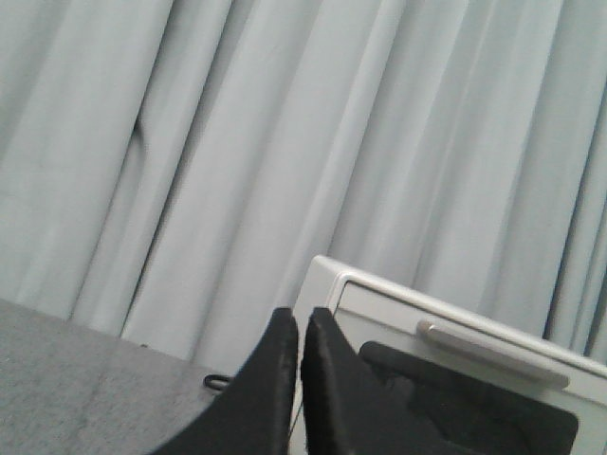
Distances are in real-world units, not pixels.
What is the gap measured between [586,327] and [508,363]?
433 mm

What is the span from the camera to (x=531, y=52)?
2.452 feet

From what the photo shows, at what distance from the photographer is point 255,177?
2.360 feet

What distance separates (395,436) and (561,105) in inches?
32.94

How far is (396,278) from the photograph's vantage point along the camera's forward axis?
73.9cm

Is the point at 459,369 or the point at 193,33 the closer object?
the point at 459,369

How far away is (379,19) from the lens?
720 millimetres

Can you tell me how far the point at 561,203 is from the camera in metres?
0.76

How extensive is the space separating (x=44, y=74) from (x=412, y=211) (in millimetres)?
582

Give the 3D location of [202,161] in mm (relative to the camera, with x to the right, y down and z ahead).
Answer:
(-150, -69, 690)

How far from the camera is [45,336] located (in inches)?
22.81

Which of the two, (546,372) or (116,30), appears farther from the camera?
(116,30)

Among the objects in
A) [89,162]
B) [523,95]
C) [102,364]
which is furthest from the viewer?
[523,95]

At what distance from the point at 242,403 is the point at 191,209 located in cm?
63.4

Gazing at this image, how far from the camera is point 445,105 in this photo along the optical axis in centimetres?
74.9

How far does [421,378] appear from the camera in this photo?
0.42 metres

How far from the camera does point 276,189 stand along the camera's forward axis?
2.353ft

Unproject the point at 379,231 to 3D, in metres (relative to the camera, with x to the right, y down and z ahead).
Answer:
(0.117, 0.036, 0.725)

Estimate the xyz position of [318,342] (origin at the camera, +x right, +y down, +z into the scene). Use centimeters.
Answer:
(0.3, 2.6, 9.2)

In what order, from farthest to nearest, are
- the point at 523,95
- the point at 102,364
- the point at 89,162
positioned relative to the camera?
the point at 523,95 → the point at 89,162 → the point at 102,364

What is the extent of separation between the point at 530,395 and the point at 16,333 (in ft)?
1.83

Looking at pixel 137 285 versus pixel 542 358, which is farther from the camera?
pixel 137 285

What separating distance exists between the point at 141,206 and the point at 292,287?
0.815 feet
